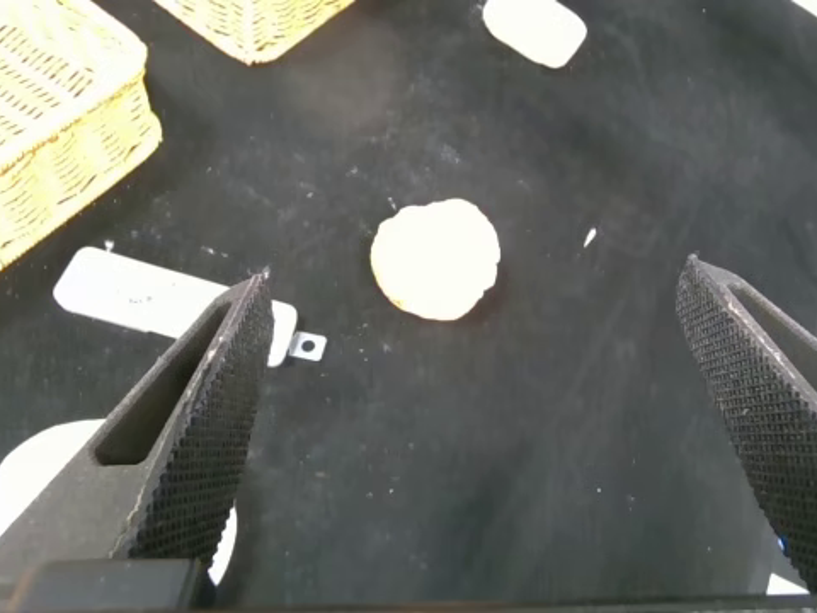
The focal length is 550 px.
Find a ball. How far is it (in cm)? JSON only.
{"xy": [433, 257], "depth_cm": 33.3}
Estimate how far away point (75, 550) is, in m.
0.064
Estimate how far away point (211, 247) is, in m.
0.338
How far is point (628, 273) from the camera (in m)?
0.406
